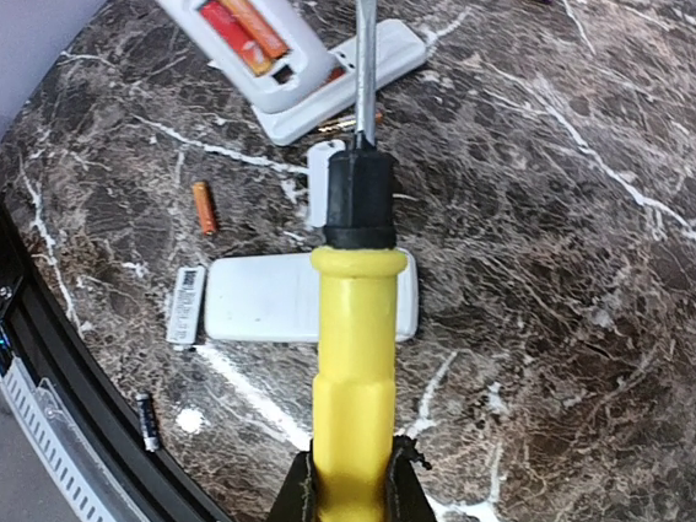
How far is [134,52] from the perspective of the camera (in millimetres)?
384

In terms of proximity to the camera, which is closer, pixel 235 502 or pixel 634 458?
pixel 634 458

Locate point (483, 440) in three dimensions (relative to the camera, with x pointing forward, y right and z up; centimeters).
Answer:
(21.7, 7.7, -10.2)

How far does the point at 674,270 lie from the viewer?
8.19 inches

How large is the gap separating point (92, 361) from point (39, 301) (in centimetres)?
10.2

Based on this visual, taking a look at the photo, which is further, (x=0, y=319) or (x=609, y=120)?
(x=0, y=319)

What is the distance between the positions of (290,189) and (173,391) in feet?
0.541

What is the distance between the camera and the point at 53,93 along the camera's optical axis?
1.364 ft

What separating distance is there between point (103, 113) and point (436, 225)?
0.355 metres

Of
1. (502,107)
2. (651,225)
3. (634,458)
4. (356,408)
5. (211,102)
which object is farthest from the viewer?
(211,102)

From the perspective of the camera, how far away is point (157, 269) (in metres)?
0.299

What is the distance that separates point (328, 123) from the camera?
0.285 m

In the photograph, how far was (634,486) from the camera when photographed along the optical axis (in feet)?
0.604

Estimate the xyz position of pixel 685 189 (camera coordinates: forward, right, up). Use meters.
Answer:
(0.216, 0.226, 0.047)

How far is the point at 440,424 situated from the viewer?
225 millimetres

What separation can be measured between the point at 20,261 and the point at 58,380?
13.9cm

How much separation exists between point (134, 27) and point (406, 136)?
1.219 ft

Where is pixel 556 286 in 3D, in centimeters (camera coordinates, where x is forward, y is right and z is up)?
(22.7, 12.3, -1.5)

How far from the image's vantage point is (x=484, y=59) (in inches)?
10.84

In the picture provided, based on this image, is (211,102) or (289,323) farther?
(211,102)

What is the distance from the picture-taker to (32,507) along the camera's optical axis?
27.5cm

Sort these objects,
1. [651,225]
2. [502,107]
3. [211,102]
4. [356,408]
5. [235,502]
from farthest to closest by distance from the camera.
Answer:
1. [211,102]
2. [502,107]
3. [235,502]
4. [651,225]
5. [356,408]

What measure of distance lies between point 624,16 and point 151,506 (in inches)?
21.12
